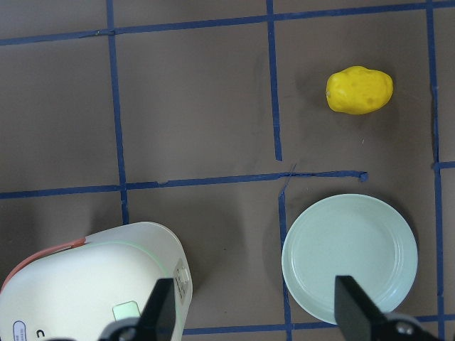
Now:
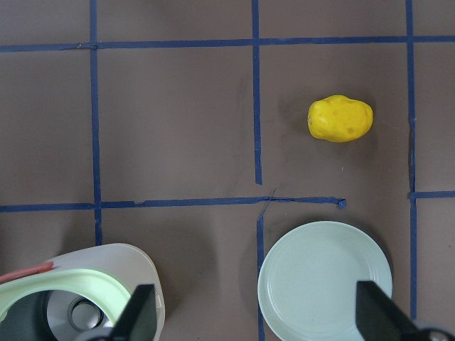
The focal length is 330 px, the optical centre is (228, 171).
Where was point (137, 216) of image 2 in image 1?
[161, 196]
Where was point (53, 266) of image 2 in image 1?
[86, 242]
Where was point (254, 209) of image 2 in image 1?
[276, 185]
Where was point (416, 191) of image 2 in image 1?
[441, 161]
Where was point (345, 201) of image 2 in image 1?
[366, 174]
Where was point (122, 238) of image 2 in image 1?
[148, 217]
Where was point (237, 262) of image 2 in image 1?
[260, 238]
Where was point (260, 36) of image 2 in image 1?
[274, 12]
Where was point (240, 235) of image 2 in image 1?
[262, 211]
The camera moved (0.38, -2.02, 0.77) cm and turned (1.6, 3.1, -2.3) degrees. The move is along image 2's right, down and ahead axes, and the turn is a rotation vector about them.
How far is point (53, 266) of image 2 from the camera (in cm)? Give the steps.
In image 1: (86, 242)
Lens distortion: small
Corrected for the turn = (86, 242) rotated by (-1.6, -3.1, 2.3) degrees = (60, 247)
Shift in y = 247 − 266 = -19 px
Pixels from centre = 247 − 171 = 76 px
Depth = (focal length × move down − pixels from centre × move ahead) ÷ shift = (330 × (-2.02) − 76 × 0.77) ÷ (-19) = (-666.6 − 58.52) ÷ (-19) = -725.12 ÷ (-19) = 38.2 cm
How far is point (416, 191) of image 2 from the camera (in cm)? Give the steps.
In image 1: (441, 161)
Lens distortion: small
Corrected for the turn = (441, 161) rotated by (-1.6, -3.1, 2.3) degrees = (417, 178)
Shift in y = 178 − 191 = -13 px
Pixels from centre = 178 − 171 = 7 px
Depth = (focal length × move down − pixels from centre × move ahead) ÷ shift = (330 × (-2.02) − 7 × 0.77) ÷ (-13) = (-666.6 − 5.39) ÷ (-13) = -671.99 ÷ (-13) = 51.7 cm
